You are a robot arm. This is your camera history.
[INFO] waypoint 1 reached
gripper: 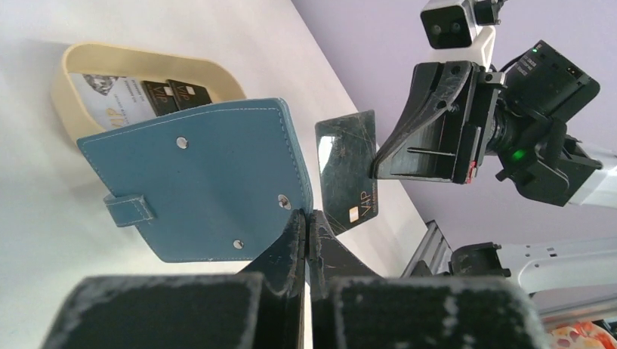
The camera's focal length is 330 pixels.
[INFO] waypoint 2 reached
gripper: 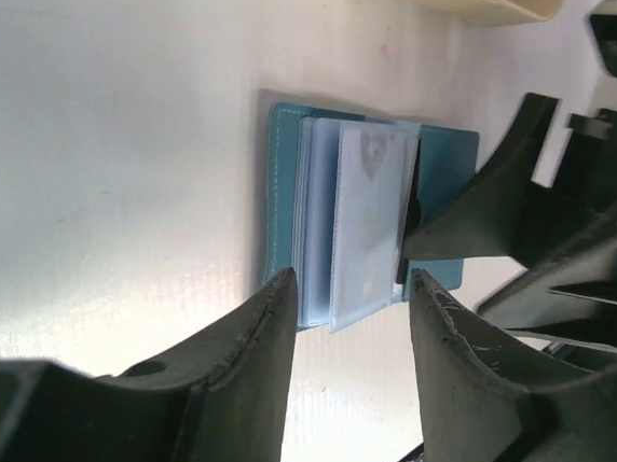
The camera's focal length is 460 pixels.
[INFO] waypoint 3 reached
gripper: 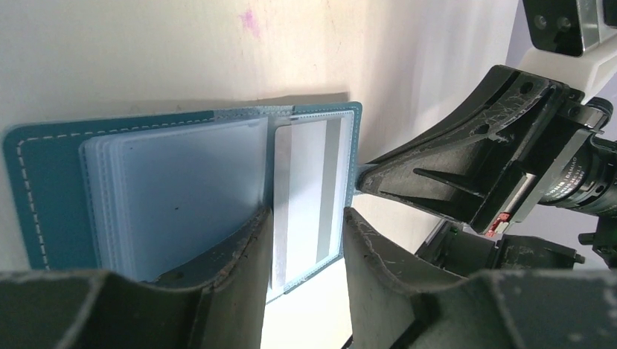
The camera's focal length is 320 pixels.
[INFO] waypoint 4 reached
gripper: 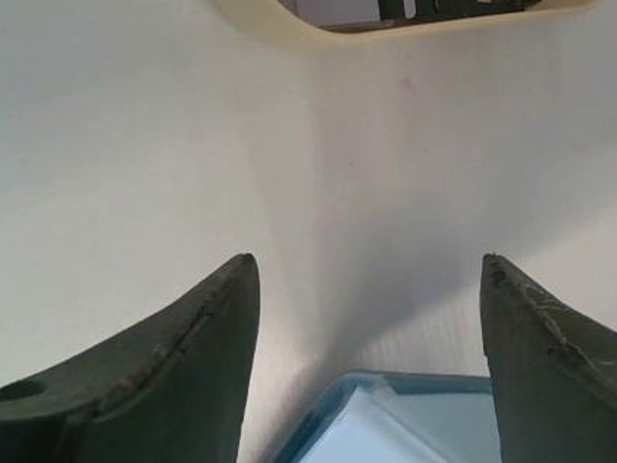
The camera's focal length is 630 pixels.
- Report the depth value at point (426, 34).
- 10.6 in
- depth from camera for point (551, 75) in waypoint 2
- 14.0 in
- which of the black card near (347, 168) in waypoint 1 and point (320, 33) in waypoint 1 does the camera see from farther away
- Point (320, 33) in waypoint 1
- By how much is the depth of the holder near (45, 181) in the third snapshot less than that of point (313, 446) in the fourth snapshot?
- 6.5 in
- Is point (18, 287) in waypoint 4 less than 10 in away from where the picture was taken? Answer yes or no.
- Yes
